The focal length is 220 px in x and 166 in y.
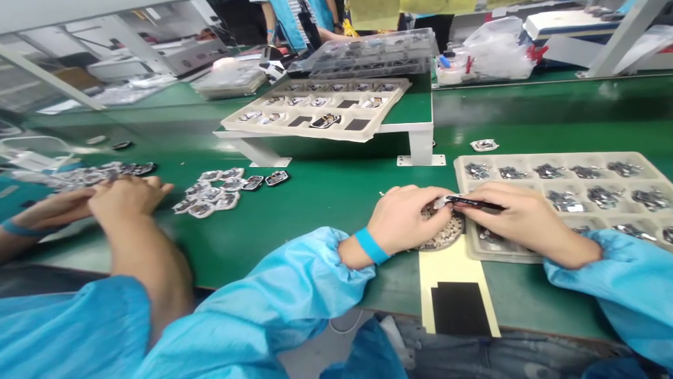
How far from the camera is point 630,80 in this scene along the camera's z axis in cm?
38.7

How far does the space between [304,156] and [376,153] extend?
0.586 ft

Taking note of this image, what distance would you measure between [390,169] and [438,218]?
0.708 ft

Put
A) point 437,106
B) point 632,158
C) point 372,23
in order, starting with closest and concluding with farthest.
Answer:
point 632,158 < point 372,23 < point 437,106

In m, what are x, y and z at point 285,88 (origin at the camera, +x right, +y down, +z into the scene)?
(-0.114, -0.303, 0.494)

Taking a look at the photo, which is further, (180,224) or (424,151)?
(180,224)

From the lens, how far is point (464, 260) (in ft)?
0.954

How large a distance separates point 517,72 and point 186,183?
0.980m

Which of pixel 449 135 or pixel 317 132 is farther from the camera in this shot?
pixel 449 135

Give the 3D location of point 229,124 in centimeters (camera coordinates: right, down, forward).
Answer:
(-18.9, -16.0, 43.3)

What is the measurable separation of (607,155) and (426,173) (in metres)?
0.322

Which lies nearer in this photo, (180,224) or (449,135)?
(180,224)

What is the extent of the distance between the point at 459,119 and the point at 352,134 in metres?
0.619

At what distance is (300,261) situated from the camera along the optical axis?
29.4cm

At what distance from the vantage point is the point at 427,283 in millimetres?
292

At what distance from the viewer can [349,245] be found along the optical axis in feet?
0.970

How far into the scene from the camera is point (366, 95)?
1.198 feet

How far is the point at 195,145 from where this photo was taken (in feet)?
3.956

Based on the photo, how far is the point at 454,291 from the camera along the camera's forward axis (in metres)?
0.276

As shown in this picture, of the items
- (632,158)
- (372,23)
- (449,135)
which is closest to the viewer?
(632,158)

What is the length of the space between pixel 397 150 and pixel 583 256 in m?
0.369

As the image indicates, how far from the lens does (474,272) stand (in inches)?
10.90

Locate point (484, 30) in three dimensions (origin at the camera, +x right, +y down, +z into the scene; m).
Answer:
(0.380, -0.559, 0.432)
